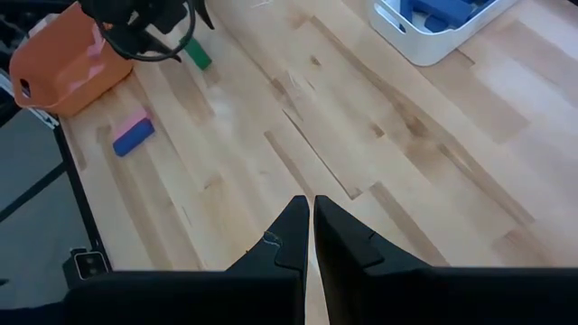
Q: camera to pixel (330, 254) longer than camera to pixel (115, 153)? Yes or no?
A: no
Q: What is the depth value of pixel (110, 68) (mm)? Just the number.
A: 511
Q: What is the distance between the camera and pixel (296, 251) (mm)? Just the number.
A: 66
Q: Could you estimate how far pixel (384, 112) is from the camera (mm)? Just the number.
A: 391
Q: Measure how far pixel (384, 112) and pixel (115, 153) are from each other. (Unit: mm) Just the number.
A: 443
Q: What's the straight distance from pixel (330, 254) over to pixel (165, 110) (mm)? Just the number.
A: 489
